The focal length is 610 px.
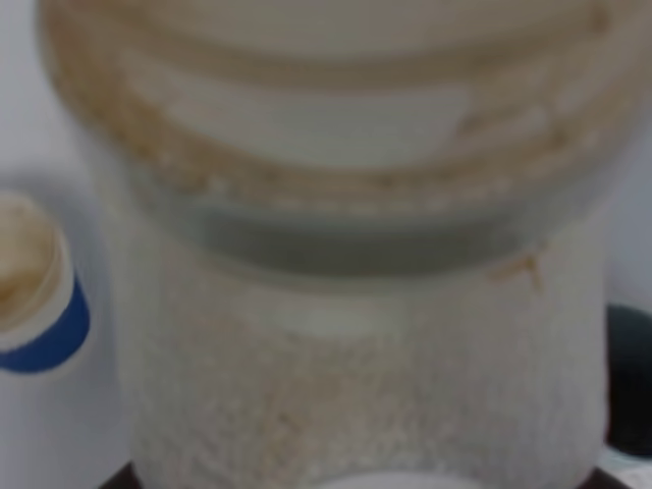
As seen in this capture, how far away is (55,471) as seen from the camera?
0.316 meters

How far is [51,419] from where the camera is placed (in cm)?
32.8

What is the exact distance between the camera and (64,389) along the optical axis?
1.103 feet

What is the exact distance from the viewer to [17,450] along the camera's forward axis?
0.318 meters

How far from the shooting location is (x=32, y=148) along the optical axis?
412 millimetres

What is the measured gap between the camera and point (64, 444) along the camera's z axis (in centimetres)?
32.2

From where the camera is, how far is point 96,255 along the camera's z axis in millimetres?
375
